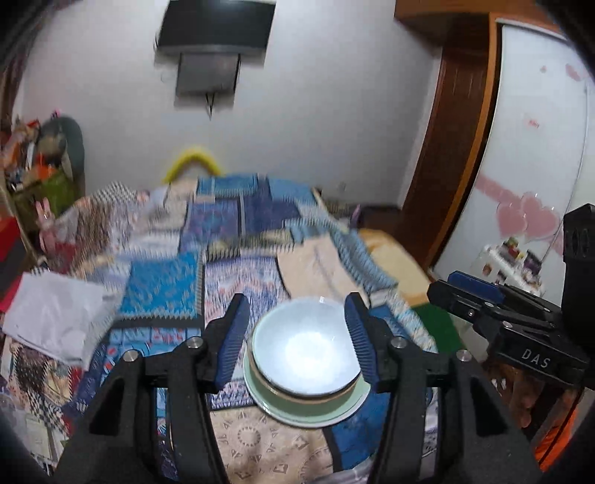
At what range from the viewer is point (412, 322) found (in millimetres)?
411

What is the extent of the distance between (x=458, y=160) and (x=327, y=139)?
123.0 cm

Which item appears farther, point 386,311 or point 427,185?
point 427,185

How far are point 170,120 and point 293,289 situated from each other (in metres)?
1.434

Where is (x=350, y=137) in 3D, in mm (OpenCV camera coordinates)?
(442, -874, 1769)

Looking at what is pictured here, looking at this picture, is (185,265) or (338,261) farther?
(338,261)

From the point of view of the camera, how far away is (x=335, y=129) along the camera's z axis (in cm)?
168.4

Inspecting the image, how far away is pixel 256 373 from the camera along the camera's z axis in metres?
0.232

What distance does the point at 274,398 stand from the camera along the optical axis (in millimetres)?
240

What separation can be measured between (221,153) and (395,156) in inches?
64.75

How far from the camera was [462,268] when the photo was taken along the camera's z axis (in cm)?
117.4

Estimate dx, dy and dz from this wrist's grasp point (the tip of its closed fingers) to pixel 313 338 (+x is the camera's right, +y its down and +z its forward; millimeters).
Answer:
(22, 103, 172)

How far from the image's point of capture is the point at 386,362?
0.237ft

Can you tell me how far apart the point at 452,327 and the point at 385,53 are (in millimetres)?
2088

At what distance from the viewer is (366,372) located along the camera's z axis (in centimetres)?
7.9

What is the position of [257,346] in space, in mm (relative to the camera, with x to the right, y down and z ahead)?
(-50, 128, 254)

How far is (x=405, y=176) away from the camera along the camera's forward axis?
7.363 ft

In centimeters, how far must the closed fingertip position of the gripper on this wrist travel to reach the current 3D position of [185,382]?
8.3

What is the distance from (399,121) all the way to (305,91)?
101.3 centimetres

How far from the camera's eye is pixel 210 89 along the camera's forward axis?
113.0 centimetres

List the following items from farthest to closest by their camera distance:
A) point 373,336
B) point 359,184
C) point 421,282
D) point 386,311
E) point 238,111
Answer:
point 359,184 > point 238,111 > point 421,282 > point 386,311 > point 373,336

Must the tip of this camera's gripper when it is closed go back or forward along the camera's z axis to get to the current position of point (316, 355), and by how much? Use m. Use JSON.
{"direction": "forward", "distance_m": 0.151}

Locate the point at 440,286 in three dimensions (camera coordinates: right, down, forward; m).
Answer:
(0.099, 0.032, 0.135)

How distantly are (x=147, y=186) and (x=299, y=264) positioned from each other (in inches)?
57.45

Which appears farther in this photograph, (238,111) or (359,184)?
(359,184)

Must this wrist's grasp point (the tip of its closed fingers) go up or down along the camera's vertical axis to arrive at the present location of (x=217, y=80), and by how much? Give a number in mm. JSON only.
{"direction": "up", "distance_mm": 1038}

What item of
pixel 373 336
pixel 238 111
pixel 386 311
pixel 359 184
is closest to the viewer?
pixel 373 336
